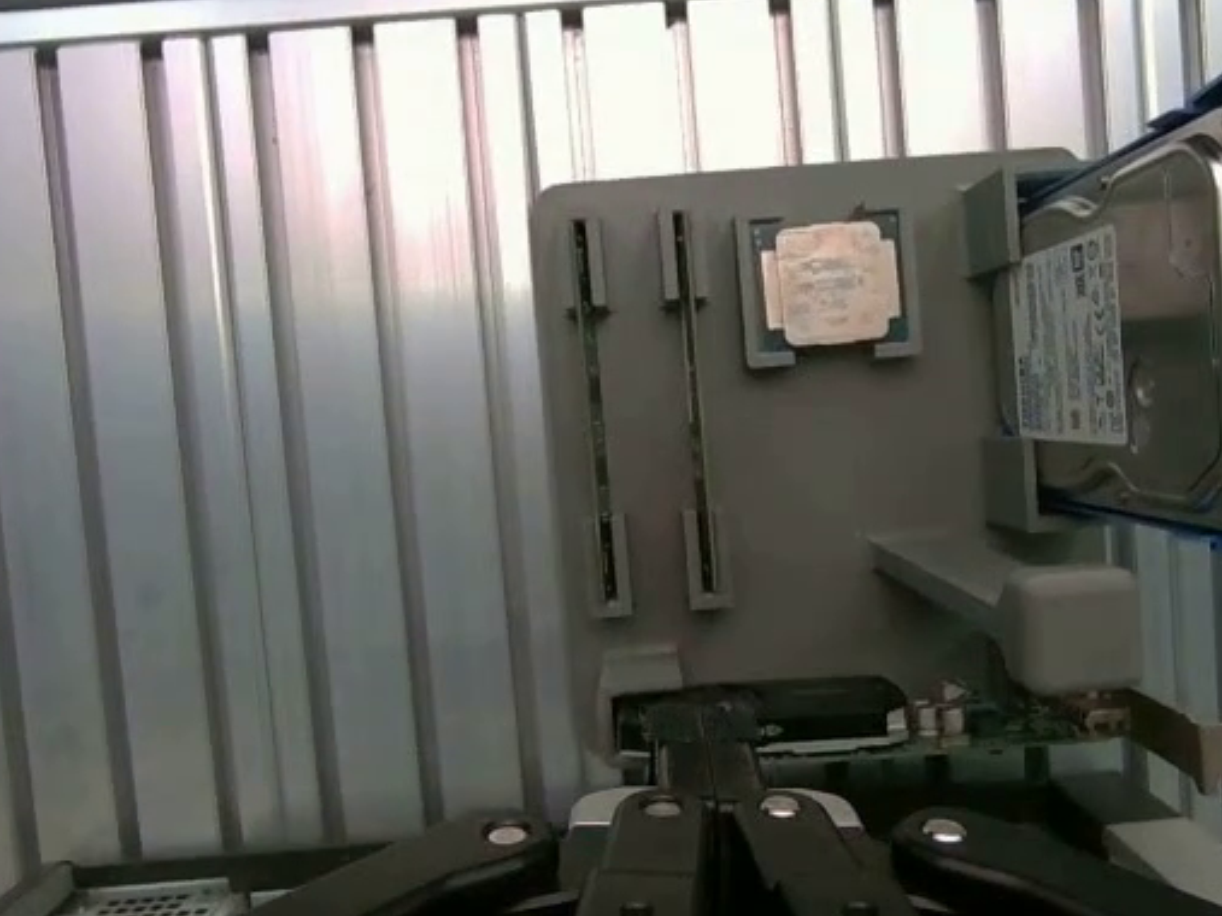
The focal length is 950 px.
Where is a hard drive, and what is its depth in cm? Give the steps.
Location: (1165, 377)
Edges: (1153, 138), (1176, 523)
Size in pixels = sqrt((1176 - 1153)^2 + (523 - 138)^2) = 386 px
Real size ≈ 10.2 cm
Depth = focal length * real size / size in pixels = 950 * 10.2 / 386 = 25.1 cm
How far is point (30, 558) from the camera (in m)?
0.362
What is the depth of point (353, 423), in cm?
36.3
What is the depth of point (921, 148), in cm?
36.3
